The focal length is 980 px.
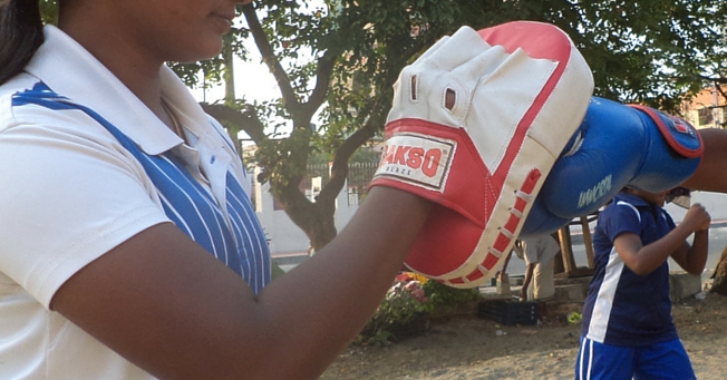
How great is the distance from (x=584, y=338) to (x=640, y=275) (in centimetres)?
38

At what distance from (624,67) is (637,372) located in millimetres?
4198

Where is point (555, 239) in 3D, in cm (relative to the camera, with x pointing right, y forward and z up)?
(218, 1093, -56)

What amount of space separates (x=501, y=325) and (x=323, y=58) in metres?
3.06

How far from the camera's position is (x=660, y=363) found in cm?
411

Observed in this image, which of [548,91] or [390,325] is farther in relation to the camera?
[390,325]

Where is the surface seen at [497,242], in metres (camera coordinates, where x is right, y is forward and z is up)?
(0.16, 1.18, -0.06)

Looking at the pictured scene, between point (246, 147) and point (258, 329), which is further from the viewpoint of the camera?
point (246, 147)

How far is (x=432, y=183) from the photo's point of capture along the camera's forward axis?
1128 mm

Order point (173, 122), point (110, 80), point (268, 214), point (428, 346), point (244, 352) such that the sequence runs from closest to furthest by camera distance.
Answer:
point (244, 352) < point (110, 80) < point (173, 122) < point (428, 346) < point (268, 214)

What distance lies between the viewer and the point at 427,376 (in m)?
7.49

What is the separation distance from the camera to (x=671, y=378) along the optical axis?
4.07 m

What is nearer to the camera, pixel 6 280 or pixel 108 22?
pixel 6 280

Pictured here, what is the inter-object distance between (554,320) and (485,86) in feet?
28.8

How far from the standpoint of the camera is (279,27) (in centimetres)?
822

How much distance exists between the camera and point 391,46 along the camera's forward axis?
7.89m

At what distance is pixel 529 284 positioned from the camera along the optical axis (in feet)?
34.4

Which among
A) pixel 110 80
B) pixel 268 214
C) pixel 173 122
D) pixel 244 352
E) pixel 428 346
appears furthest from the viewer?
pixel 268 214

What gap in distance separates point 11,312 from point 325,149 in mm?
8267

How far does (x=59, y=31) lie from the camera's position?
1.19 m

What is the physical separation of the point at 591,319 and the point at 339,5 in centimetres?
428

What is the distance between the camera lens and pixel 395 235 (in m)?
1.08

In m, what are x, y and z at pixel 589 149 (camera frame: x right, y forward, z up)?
(0.31, 1.32, 0.05)
